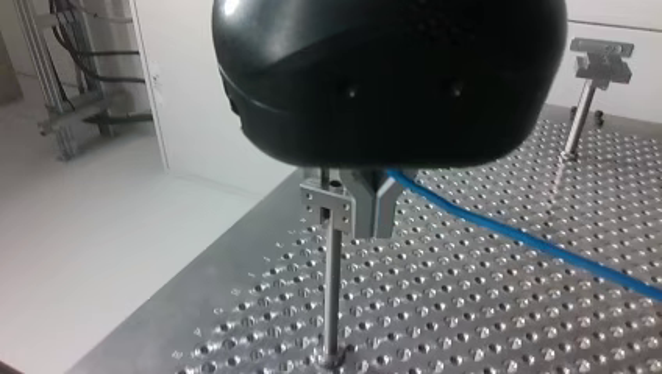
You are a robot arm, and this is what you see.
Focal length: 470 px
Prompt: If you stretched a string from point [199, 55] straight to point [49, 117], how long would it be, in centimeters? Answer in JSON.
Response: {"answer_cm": 72.3}

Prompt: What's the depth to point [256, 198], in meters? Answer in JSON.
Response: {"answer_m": 1.706}

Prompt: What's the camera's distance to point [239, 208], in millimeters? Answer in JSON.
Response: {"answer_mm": 1673}

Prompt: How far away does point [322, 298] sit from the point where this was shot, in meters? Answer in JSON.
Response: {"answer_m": 0.333}

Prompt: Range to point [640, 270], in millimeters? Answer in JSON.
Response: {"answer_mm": 369}

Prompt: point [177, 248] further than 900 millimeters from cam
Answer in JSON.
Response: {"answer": true}

